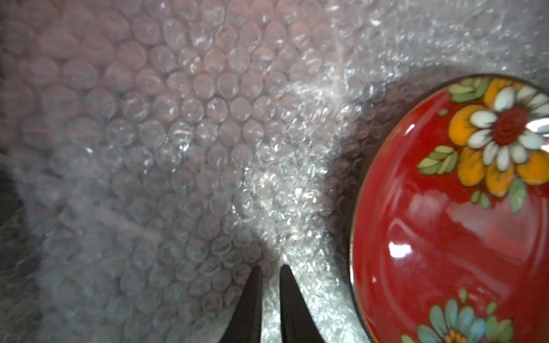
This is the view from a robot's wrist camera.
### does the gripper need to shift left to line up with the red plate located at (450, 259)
No.

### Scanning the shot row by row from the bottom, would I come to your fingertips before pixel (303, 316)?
No.

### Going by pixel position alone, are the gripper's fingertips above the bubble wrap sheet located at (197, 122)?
No.

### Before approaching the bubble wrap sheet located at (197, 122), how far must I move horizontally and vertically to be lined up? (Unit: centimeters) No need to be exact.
3 centimetres to the left, 6 centimetres up.

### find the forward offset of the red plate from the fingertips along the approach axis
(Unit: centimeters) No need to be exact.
2 centimetres.

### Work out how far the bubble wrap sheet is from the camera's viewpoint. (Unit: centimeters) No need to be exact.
9 centimetres.

